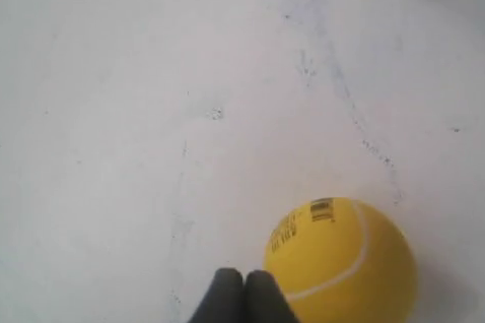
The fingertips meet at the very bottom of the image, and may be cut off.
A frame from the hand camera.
[INFO] tool tip to the yellow tennis ball @ (342, 274) along axis: 3.7 centimeters
[INFO] the yellow tennis ball @ (342, 274) side relative to gripper (left/right): right
